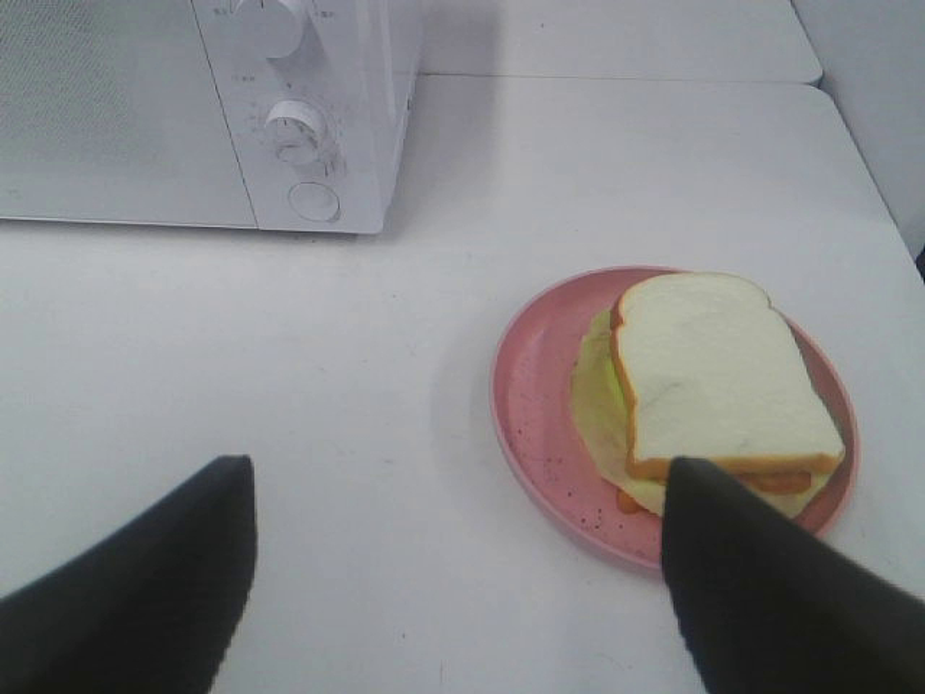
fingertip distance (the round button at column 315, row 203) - 421 millimetres
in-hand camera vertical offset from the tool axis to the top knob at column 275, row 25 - 81 millimetres up
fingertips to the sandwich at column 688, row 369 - 310 millimetres
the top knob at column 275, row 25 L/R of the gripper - left
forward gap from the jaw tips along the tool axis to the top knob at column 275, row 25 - 326 millimetres
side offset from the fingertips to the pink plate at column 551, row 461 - 58 millimetres right
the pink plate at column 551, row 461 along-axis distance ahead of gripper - 264 millimetres
